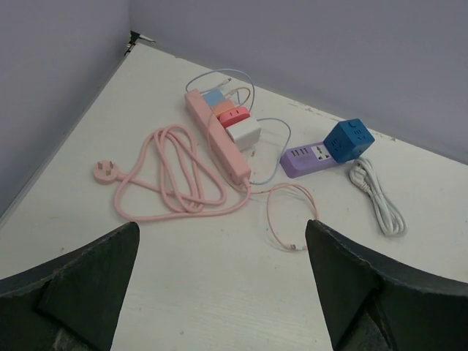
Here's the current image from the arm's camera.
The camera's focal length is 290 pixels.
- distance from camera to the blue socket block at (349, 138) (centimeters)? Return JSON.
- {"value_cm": 52.1}
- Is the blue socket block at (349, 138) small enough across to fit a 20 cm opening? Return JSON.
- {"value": true}
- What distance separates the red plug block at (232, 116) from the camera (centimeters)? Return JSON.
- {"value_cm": 50.3}
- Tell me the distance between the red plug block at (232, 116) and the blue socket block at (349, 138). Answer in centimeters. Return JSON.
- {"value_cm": 21.8}
